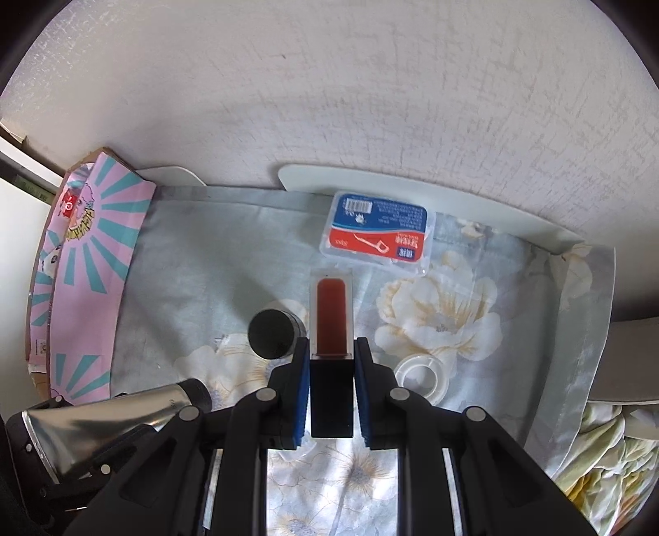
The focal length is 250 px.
what depth is point 302,201 at
[A] 0.224 metres
[B] 0.349 metres

A

Seen from the camera, which is farther off, point 199,355 or point 164,200?
[A] point 199,355
[B] point 164,200

B

how far point 302,201 from point 199,355
[A] 0.173 metres
[B] 0.260 metres

A

Compute the norm of the vector from point 274,227 to point 331,365.
[A] 0.073 metres
[B] 0.159 metres
[C] 0.345 metres

B

Which is more close to camera, point 331,365 or point 216,309?
[A] point 331,365
[B] point 216,309

A

